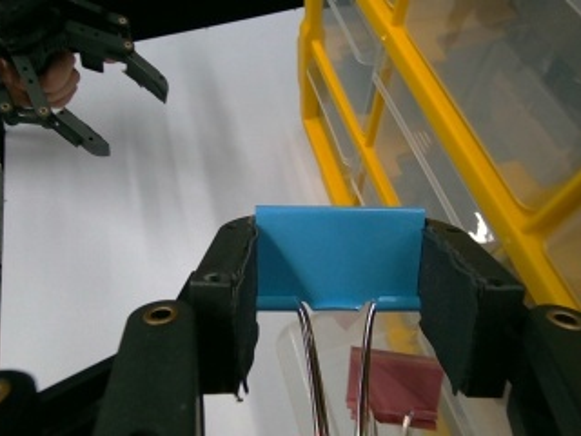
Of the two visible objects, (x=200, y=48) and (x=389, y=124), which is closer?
(x=389, y=124)

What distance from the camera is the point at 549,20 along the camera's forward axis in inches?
4.80

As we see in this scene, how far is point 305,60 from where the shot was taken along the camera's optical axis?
0.356m

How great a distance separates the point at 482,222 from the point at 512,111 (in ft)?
0.150

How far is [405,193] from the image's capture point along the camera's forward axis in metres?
0.245

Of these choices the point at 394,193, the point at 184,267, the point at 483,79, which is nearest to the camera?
the point at 483,79

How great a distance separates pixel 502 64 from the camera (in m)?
0.143

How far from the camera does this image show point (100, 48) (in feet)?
1.021

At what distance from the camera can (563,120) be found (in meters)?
0.123

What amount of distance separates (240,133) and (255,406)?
0.919 feet

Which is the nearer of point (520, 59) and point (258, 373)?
point (520, 59)

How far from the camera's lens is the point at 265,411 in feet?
1.017

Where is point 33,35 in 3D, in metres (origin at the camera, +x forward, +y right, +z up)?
(0.289, -0.187, 0.133)

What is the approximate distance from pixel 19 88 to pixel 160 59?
0.797 feet

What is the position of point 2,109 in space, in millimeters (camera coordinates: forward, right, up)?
(275, -198, 75)

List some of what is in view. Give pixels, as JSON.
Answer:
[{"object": "blue binder clip", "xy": [338, 257]}]

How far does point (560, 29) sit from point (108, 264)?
1.228 feet

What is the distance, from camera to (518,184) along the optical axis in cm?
14.4
